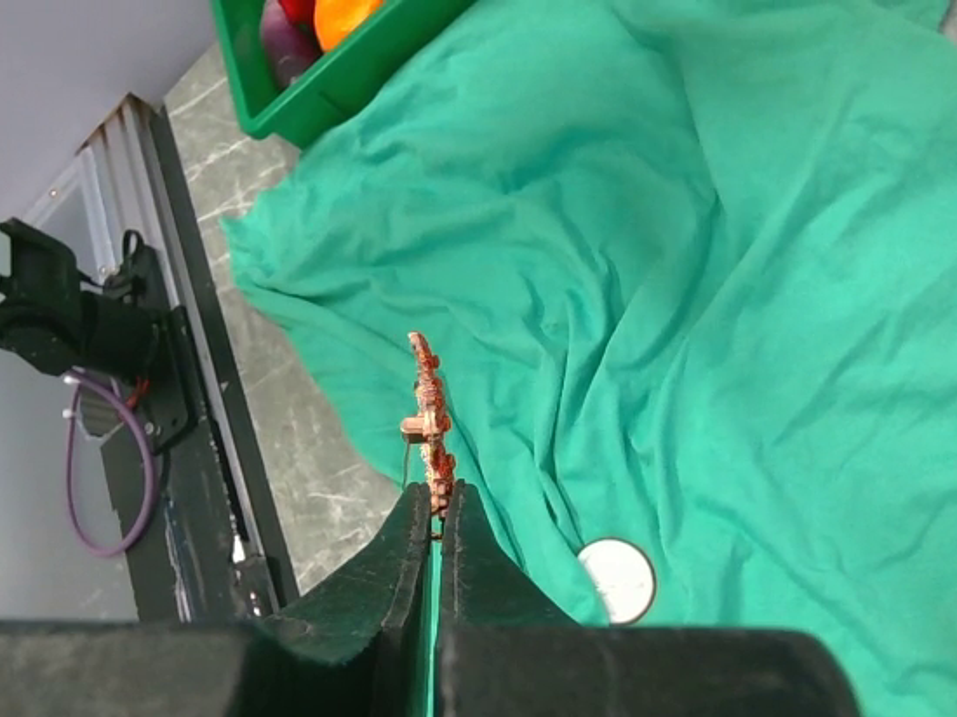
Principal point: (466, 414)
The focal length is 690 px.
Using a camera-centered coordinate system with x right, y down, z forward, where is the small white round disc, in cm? (7.8, 7.9, 34.5)
